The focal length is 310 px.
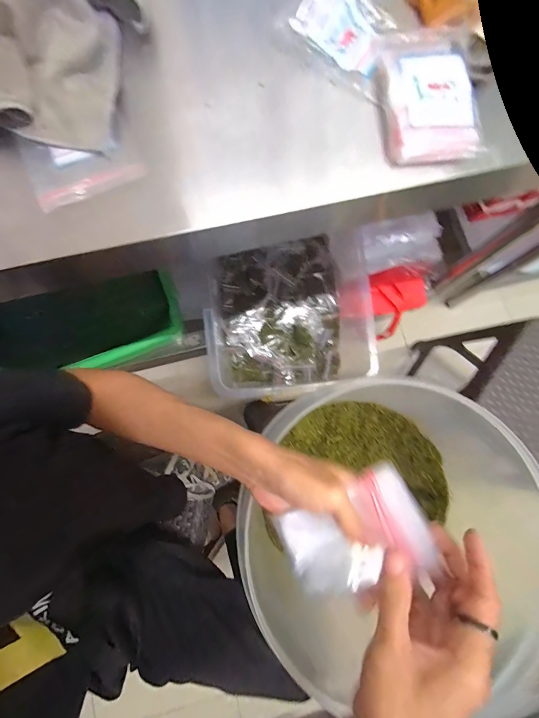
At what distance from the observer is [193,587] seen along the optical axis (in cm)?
48.8

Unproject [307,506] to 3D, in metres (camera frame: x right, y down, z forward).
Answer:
(0.027, 0.106, 0.221)

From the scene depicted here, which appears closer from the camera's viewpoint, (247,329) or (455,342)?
(247,329)

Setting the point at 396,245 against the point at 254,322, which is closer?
the point at 254,322

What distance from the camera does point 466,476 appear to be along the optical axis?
866mm

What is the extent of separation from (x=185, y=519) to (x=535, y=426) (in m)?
0.683

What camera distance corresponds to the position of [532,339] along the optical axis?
62.1cm

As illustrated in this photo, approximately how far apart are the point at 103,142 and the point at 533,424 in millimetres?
806

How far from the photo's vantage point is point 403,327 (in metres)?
1.495

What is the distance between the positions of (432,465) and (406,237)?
0.654 m

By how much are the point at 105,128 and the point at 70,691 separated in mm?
509

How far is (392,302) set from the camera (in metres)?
0.867

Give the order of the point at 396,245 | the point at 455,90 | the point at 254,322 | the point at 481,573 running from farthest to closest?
the point at 396,245, the point at 254,322, the point at 455,90, the point at 481,573

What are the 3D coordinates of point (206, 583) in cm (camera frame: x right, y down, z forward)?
(-10.1, 35.9, 49.3)

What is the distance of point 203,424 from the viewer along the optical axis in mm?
266

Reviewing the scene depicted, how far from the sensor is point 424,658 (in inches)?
7.18

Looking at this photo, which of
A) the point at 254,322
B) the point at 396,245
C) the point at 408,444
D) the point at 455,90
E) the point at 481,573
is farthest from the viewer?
the point at 396,245

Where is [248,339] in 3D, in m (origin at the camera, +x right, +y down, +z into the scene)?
(-0.052, -0.048, 0.763)

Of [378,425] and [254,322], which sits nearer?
[378,425]

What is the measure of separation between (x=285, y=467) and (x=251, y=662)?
443mm

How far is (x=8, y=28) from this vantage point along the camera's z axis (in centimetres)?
28.5

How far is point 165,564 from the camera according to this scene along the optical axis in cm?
48.0

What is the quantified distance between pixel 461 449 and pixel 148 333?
928 mm
